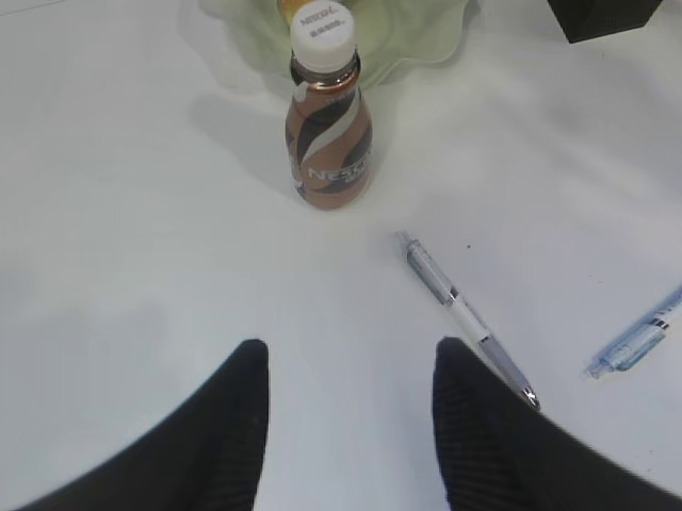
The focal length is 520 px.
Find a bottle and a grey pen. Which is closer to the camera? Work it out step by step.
Bottle: at (327, 119), depth ≈ 29.6 cm
Grey pen: at (420, 261), depth ≈ 37.5 cm
Depths: 29.6 < 37.5
Closer to the camera: bottle
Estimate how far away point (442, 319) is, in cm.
36.8
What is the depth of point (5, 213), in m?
0.398
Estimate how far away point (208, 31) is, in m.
0.458
